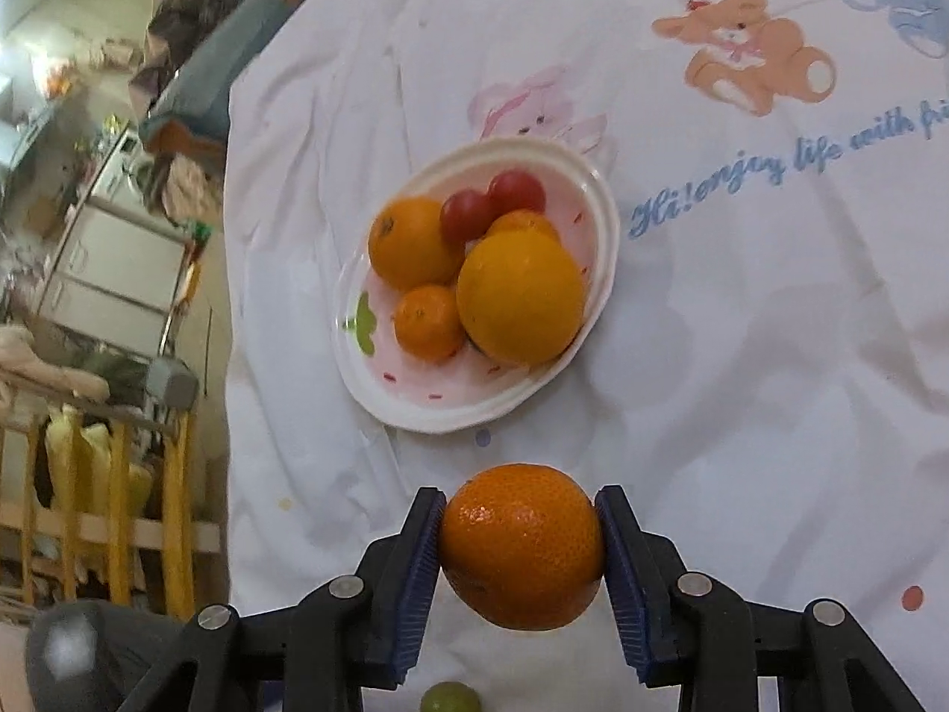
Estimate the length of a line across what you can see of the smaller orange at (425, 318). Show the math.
True size: about 4.6 cm
Opposite edges: (417, 287), (438, 363)
Size in the image = sqrt((438 - 417)^2 + (363 - 287)^2) = 79 px
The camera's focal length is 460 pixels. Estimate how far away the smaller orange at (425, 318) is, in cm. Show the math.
Distance = focal length * true size / size in the image = 460 * 4.6 / 79 = 26.8 cm
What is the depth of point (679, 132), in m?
0.223
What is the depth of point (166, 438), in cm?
122.8
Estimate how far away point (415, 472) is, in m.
0.255
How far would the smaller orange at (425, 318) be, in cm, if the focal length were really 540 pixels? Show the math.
Distance = focal length * true size / size in the image = 540 * 4.6 / 79 = 31.4 cm
